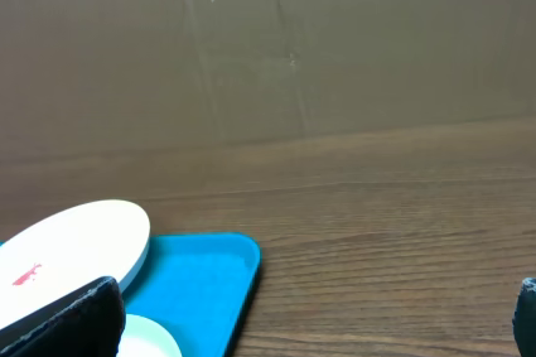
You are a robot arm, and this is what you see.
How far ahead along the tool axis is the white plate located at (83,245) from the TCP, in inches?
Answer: 11.4 inches.
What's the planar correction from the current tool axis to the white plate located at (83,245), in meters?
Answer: Left: 0.259 meters and down: 0.211 meters.
